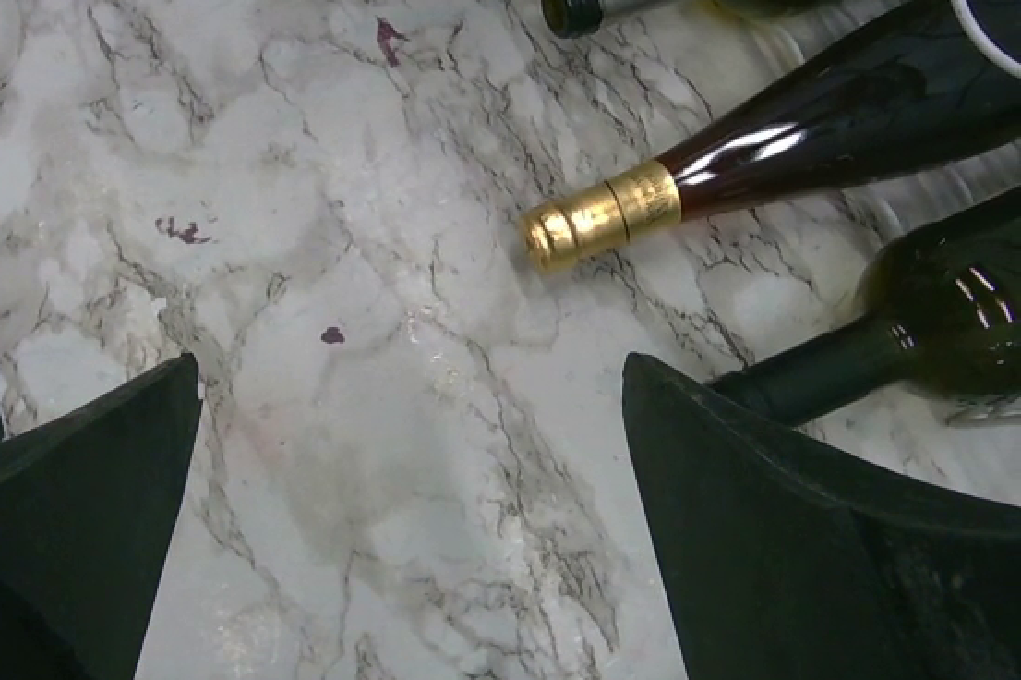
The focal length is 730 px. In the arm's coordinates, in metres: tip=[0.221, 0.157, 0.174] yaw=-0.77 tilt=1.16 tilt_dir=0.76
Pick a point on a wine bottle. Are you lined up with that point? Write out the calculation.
Wine bottle: pixel (936, 326)
Where the gripper would land if lowered vertically: (393, 436)
Offset right in the picture: about 0.199 m
Offset up in the picture: about 0.033 m
Picture right, in the arm's axes = (cos(yaw), sin(yaw)) = (cos(-0.77), sin(-0.77)) = (0.718, -0.696)
Picture up, in the arm's axes = (-sin(yaw), cos(yaw)) = (0.696, 0.718)
Move = offset right * picture right + offset up * picture up = 0.199 * (0.718, -0.696) + 0.033 * (0.696, 0.718) = (0.166, -0.115) m
New position = tip + move = (0.221, 0.157) + (0.166, -0.115) = (0.387, 0.042) m
Length of the move = sqrt(0.166^2 + (-0.115)^2) = 0.202 m
Lined up (within 0.02 m)? 0.202 >= 0.02, so no
